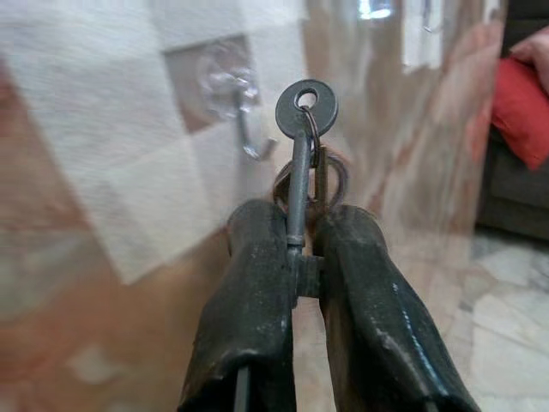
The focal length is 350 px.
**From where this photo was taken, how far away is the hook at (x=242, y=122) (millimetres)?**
roughly 109 millimetres

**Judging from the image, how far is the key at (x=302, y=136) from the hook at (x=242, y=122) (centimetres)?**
roughly 1.9 centimetres

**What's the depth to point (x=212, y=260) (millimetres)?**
roughly 109 millimetres

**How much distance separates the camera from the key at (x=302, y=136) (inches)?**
roughly 4.3 inches

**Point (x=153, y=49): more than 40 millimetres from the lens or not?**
yes

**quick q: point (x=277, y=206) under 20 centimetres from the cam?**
yes

